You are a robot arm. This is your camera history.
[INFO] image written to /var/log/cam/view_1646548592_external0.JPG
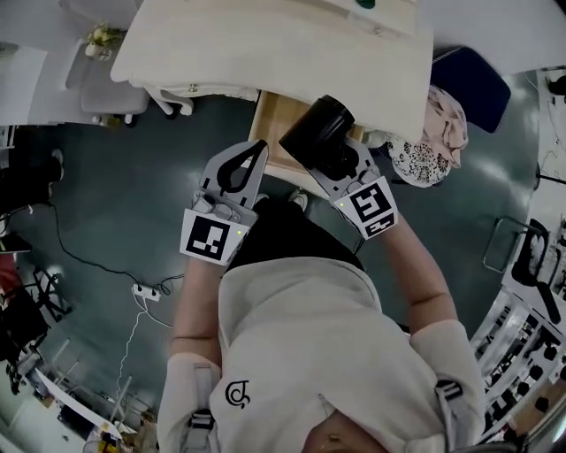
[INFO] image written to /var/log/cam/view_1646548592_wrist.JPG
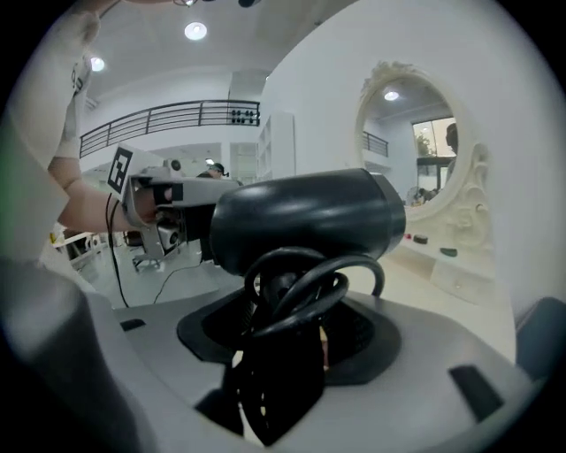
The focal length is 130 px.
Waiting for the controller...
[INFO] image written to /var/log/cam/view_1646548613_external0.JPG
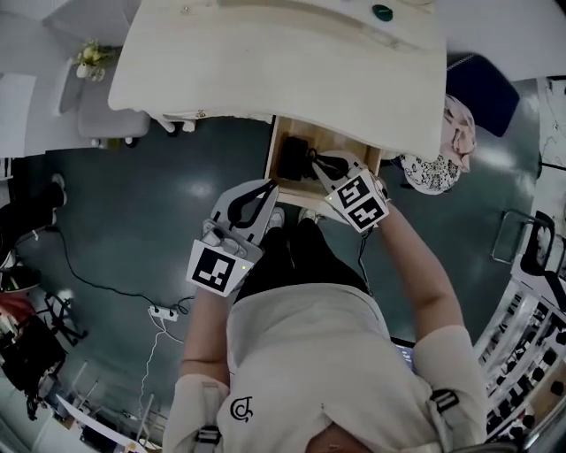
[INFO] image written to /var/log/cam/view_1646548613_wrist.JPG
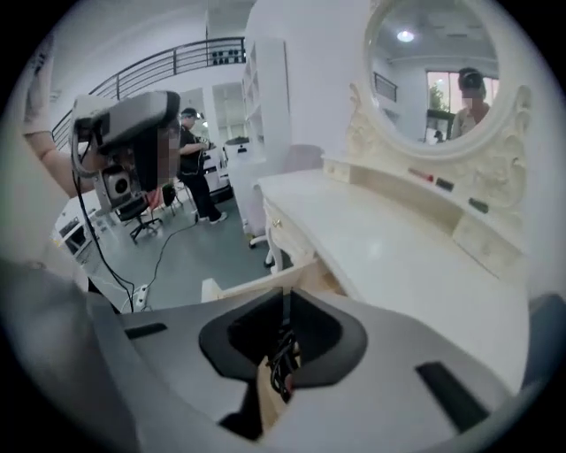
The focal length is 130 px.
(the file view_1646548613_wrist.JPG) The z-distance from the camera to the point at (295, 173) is 660 mm.
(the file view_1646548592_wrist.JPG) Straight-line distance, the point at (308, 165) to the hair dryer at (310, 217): 1159 mm.
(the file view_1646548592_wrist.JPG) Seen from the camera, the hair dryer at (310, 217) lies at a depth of 88 mm.
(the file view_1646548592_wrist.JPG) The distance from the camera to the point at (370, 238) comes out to 88 mm.
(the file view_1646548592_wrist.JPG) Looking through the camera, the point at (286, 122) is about 1233 mm away.
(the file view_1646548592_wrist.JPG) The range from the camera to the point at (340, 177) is 95 mm.
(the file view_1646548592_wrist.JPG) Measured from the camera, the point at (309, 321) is 68 mm away.
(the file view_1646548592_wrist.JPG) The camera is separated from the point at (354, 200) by 88 mm.
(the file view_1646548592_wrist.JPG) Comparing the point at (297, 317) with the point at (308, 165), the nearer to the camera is the point at (297, 317).
